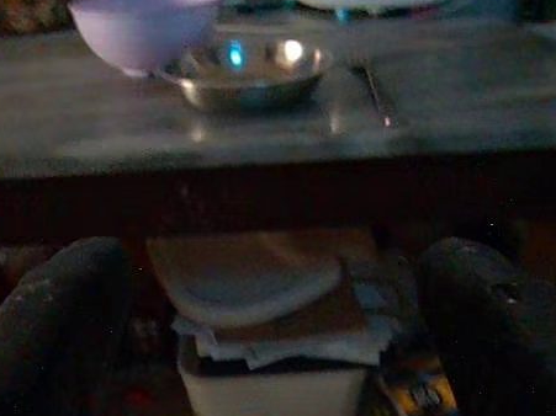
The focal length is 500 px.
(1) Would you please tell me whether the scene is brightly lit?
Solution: No, the scene is quite dark.
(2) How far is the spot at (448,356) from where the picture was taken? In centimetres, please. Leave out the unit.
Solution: 9.0
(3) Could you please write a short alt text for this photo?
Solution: A dim, blurry view of a grey surface holding dishes, with a filled bin below and dark gripper fingers on either side.
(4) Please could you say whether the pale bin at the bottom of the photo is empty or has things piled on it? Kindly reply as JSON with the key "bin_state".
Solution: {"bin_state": "has things piled on it"}
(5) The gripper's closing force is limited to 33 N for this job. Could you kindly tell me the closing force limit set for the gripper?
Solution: 33 N
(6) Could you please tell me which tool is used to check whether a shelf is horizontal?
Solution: A spirit level
